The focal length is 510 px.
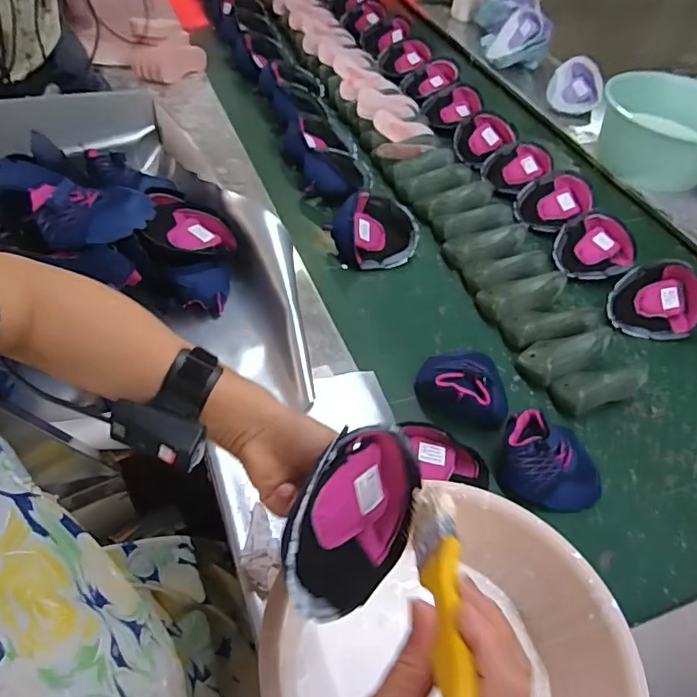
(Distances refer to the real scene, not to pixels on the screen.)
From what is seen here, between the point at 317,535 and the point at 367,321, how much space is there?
1.881 ft

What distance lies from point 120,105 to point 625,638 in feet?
3.583

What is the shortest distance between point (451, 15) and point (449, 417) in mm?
1716

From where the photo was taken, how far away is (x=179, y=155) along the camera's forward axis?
1013mm

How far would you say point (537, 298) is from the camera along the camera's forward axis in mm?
920

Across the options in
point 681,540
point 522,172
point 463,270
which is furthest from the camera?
point 522,172

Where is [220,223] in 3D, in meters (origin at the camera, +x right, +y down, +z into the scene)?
(-0.206, -0.185, 0.840)

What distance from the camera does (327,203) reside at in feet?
3.587

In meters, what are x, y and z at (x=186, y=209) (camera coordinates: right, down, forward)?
(-0.259, -0.206, 0.837)

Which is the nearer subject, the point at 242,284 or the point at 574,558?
the point at 574,558

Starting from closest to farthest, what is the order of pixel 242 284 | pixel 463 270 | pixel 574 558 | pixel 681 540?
1. pixel 574 558
2. pixel 681 540
3. pixel 242 284
4. pixel 463 270

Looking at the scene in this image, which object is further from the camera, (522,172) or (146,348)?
(522,172)

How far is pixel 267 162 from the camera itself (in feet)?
4.003

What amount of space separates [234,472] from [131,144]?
0.716 metres

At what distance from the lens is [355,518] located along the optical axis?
1.158ft

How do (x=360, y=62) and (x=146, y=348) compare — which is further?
(x=360, y=62)

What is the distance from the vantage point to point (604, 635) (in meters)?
0.426

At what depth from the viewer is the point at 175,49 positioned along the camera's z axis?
138.6 centimetres

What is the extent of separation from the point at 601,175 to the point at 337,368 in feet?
3.145

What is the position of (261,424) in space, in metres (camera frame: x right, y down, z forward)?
(-0.071, 0.064, 0.399)

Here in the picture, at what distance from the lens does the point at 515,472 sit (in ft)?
2.151

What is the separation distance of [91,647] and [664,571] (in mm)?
668

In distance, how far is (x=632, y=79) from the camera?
53.73 inches
